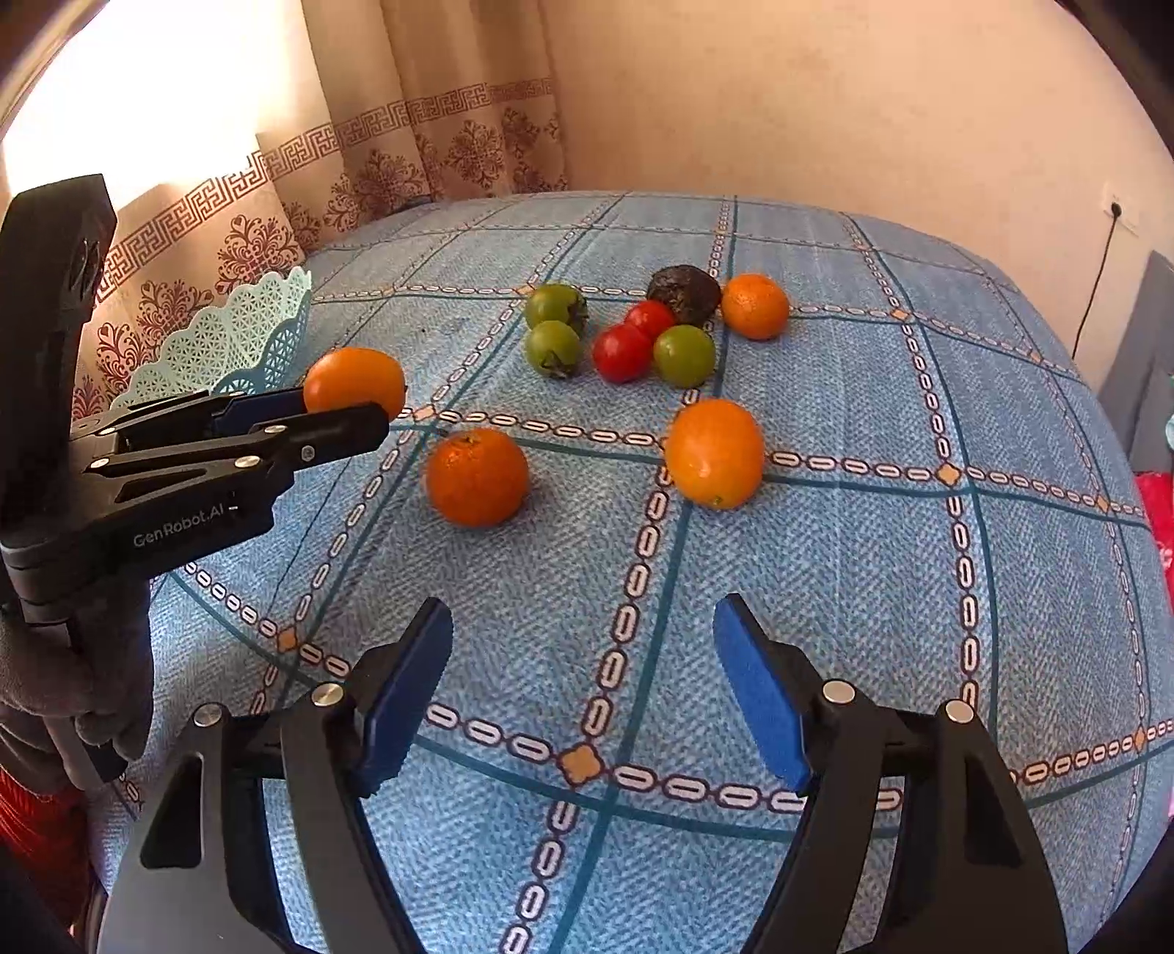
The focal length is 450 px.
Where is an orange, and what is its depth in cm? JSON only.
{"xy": [715, 452], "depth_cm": 14.7}
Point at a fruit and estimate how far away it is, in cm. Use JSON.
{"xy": [348, 376], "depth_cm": 15.0}
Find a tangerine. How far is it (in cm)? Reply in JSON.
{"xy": [756, 306], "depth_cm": 20.8}
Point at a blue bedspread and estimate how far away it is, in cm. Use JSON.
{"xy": [943, 531], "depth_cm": 13.4}
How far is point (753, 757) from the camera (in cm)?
10.7
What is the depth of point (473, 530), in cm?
17.3
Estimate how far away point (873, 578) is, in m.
0.132
